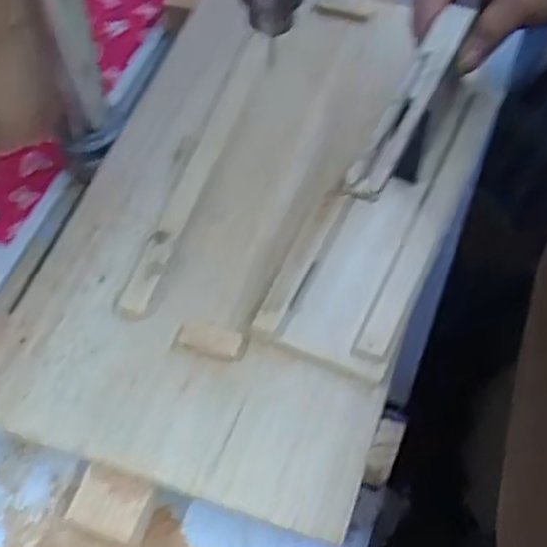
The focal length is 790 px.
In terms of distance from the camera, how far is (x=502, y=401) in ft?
1.658

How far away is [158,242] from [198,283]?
0.127ft

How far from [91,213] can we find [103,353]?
0.099m

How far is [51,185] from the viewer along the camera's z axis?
20.85 inches

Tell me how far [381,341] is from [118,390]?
14.3cm

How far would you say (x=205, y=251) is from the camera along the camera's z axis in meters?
0.464

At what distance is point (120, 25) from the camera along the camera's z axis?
2.040 ft

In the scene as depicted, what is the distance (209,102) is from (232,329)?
0.183m

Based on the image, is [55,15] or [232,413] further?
[55,15]

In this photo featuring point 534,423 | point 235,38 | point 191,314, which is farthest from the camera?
point 235,38

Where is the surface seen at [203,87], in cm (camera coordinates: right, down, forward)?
(-4.8, -12.9, 54.7)

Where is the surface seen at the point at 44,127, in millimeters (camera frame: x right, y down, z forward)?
(-159, -101, 548)

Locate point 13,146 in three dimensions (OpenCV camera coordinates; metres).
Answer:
(-0.183, -0.089, 0.555)

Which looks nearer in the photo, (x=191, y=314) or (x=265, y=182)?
(x=191, y=314)

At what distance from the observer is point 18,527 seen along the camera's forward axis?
16.11 inches

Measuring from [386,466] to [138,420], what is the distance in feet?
0.427

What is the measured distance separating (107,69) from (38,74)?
9.9 cm

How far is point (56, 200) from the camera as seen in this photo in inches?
20.51

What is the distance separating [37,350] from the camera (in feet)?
1.409

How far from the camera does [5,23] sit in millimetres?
473

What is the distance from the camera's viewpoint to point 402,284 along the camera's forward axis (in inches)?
17.68

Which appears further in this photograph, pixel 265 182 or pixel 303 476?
pixel 265 182

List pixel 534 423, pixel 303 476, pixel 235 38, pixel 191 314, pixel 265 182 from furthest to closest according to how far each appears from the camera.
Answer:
pixel 235 38 → pixel 265 182 → pixel 191 314 → pixel 303 476 → pixel 534 423
